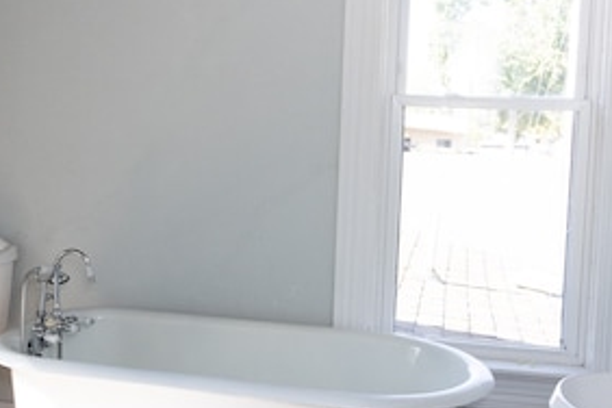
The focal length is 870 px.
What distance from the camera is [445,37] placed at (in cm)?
312

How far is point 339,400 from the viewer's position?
242 centimetres

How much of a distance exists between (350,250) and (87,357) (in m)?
1.03

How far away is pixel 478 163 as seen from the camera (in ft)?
10.3

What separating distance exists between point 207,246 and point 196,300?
21 centimetres

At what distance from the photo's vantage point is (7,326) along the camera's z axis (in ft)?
11.0

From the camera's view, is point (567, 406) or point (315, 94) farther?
point (315, 94)

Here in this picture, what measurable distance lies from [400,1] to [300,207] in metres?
0.82

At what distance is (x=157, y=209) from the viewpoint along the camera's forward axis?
129 inches

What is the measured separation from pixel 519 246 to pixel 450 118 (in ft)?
1.72

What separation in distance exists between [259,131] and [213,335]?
76 centimetres

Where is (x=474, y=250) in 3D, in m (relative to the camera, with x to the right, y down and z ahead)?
(0.60, 0.17, 3.22)

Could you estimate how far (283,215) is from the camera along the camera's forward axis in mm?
3206

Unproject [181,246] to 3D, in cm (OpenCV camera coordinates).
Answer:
(-48, 16, 327)

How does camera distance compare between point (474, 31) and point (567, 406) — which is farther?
point (474, 31)

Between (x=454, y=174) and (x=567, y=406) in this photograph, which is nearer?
(x=567, y=406)

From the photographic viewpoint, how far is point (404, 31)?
3.14 m

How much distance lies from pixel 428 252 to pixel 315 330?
510 millimetres

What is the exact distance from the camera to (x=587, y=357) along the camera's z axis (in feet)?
10.3

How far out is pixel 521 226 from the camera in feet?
10.5

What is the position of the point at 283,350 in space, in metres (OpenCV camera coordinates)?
(-0.09, 0.52, 3.10)
